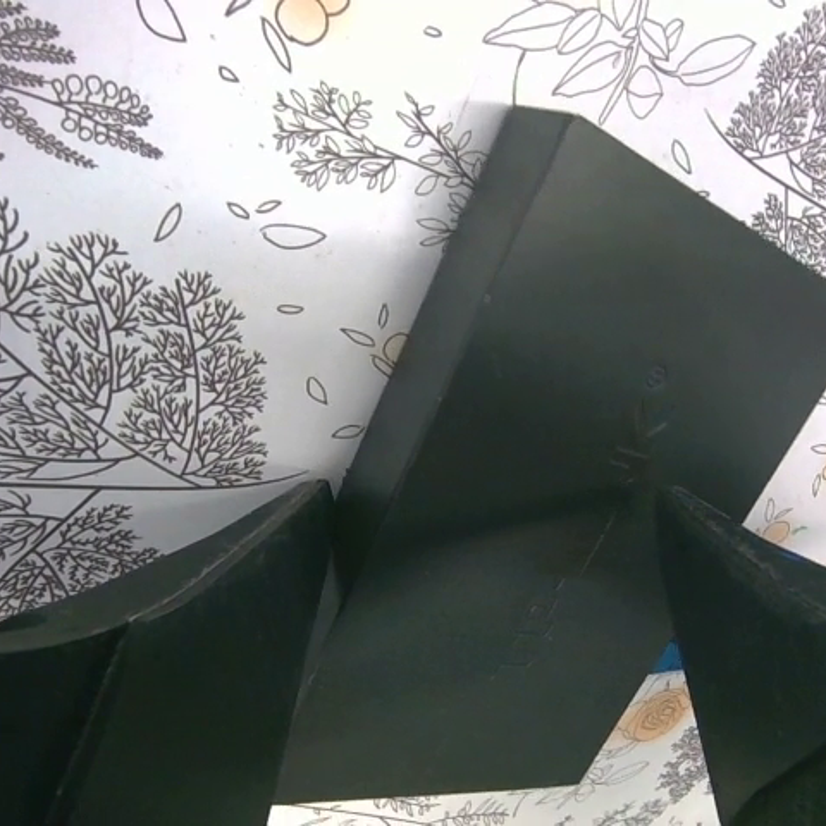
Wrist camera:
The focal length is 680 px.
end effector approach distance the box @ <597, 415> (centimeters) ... 0.9
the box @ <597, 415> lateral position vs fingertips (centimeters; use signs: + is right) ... +2.2
